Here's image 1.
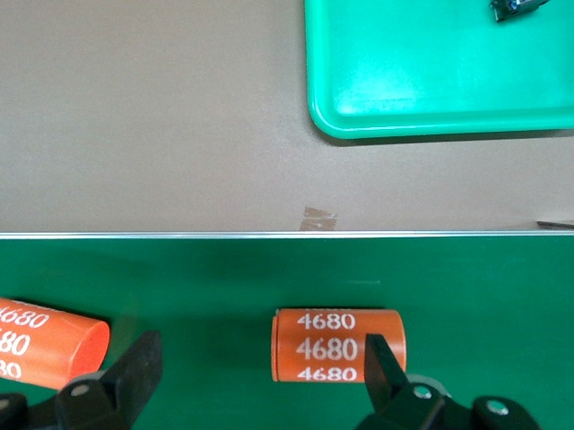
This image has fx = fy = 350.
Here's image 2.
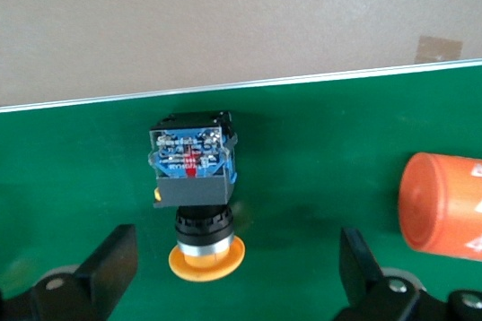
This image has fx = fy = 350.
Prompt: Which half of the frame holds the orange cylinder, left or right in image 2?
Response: Right.

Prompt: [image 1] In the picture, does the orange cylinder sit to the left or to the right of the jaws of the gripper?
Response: Left.

